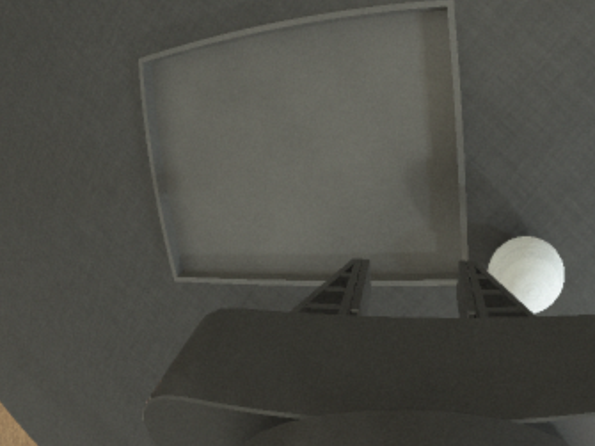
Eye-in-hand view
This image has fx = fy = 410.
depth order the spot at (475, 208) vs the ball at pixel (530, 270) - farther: The spot at (475, 208)
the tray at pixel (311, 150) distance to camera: 0.223 m
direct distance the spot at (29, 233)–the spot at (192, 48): 0.269 m
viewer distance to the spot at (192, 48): 0.226 m
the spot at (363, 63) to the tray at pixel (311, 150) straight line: 0.054 m
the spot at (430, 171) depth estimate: 0.202 m
